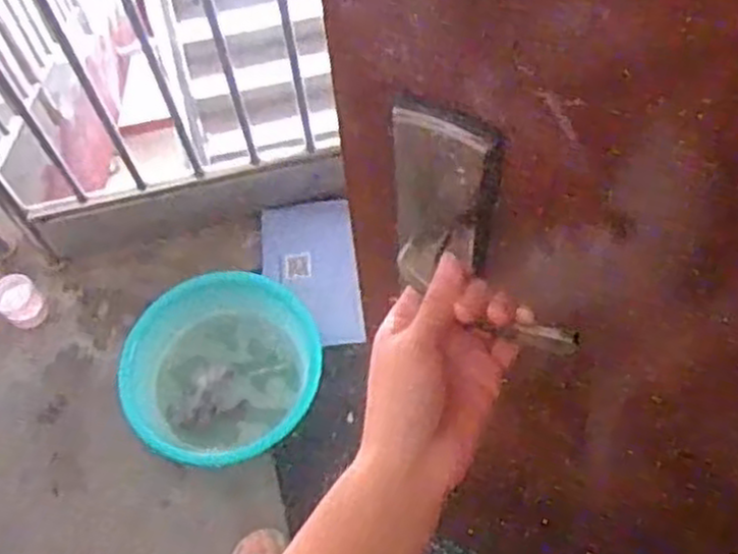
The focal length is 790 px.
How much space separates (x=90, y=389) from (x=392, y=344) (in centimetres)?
132.4

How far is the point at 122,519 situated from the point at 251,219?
0.688 m

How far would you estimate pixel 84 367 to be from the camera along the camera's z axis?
1.653 meters

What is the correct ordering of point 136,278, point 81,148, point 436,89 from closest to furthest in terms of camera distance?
point 436,89 → point 136,278 → point 81,148

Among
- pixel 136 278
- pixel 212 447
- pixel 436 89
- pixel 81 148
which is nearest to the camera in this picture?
pixel 436 89

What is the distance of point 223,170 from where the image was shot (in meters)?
1.697

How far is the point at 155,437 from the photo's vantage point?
160.1 cm

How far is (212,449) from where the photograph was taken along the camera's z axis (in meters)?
1.554

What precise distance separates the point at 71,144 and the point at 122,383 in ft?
3.652

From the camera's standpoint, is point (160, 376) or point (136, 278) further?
point (136, 278)

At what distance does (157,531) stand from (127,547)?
0.204 ft

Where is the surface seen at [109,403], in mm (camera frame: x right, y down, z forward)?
(-520, 254, 1599)

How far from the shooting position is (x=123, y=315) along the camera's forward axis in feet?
5.878

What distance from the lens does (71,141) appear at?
7.791 ft

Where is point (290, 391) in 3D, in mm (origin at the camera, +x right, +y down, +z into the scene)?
(-155, 227, 1579)

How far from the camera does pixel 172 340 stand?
1586mm

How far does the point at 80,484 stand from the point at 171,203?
1.979 ft

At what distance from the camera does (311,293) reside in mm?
1654

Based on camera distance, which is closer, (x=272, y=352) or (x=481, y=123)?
(x=481, y=123)

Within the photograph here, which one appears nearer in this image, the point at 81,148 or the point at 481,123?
the point at 481,123

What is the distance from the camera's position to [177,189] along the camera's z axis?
1720 mm

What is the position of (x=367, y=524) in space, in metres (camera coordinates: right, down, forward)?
(-0.001, 0.130, 0.415)

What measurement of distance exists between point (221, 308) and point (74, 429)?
374 mm
